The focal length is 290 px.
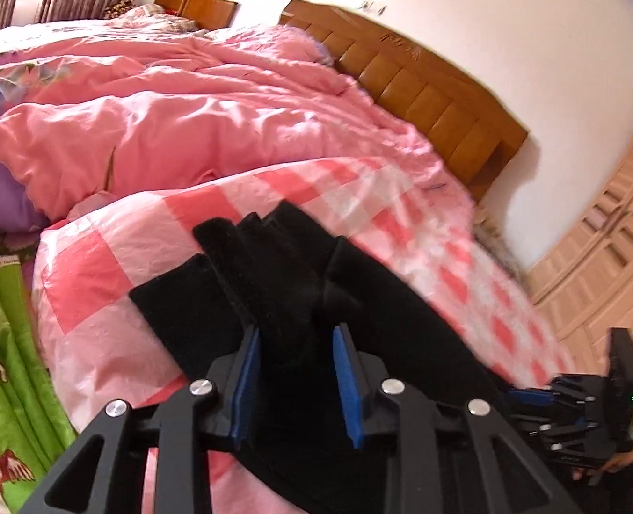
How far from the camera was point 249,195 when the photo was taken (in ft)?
0.903

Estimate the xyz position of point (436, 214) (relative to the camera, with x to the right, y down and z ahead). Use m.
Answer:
(0.241, -0.086, 0.545)

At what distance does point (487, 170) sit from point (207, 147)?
1670mm

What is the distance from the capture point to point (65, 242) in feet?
0.510

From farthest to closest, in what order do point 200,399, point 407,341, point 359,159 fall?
1. point 359,159
2. point 407,341
3. point 200,399

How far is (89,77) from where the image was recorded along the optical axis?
323 millimetres

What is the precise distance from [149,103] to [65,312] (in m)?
0.335

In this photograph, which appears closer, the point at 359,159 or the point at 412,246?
the point at 412,246

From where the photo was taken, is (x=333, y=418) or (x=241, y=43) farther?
(x=241, y=43)

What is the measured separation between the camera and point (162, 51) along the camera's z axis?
629 mm

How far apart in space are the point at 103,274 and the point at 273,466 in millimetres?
163

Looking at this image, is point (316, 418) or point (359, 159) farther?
point (359, 159)

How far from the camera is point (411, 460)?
4.9 cm

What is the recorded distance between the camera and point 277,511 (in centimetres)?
11.1

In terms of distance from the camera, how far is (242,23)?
5.895 feet

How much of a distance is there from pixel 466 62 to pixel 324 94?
1.080 m

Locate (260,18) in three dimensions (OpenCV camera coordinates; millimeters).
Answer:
(-410, -1937, 1716)

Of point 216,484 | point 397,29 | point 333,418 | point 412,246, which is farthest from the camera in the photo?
point 397,29

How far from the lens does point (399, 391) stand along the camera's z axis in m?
0.075

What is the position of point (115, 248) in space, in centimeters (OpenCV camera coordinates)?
(-14.4, -0.7, 17.2)

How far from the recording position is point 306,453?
12.9 centimetres

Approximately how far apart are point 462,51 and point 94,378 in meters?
2.073

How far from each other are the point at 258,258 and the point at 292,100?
2.197ft
